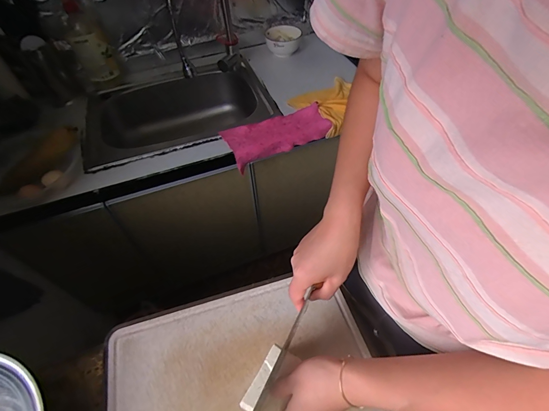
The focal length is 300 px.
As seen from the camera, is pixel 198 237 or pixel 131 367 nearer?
pixel 131 367

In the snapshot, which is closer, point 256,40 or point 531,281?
point 531,281

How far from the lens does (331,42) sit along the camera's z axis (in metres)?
0.297

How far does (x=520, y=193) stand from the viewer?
0.544 ft

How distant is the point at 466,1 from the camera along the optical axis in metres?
0.167

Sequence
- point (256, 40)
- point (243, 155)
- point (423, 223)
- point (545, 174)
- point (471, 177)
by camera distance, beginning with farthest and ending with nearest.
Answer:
point (256, 40) > point (243, 155) > point (423, 223) > point (471, 177) > point (545, 174)

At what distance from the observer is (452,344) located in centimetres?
33.3

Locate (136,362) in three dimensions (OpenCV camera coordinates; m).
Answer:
(-0.211, 0.239, 0.464)

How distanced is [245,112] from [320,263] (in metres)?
0.855

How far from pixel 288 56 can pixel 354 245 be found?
2.859 ft

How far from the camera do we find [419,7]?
0.650ft

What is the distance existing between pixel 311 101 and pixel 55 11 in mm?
745

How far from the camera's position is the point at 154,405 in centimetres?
43.2

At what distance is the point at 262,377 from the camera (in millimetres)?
386

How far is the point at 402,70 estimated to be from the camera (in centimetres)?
21.7

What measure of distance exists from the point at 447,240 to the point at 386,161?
2.90 inches

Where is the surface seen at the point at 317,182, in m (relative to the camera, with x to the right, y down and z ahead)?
(0.175, -0.093, 1.240)

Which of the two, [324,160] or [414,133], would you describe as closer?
[414,133]

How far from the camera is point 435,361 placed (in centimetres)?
29.9

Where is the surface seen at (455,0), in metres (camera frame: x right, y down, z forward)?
(0.103, -0.117, 0.174)

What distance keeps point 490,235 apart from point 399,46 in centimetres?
14.2

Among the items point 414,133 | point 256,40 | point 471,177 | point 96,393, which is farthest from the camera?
point 256,40

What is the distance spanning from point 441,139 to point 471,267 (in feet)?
0.292
